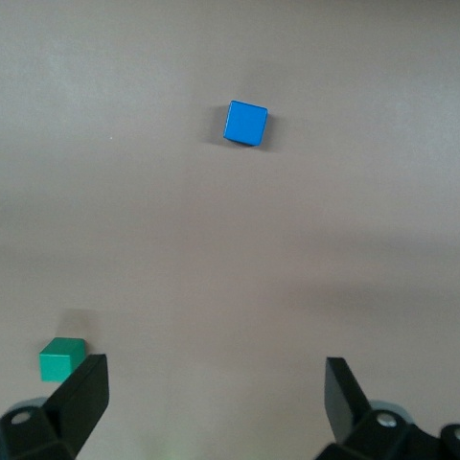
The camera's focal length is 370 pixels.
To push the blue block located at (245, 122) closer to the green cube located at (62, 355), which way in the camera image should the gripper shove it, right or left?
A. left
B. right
A

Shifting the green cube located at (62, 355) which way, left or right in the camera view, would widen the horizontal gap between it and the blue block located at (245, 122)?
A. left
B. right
A

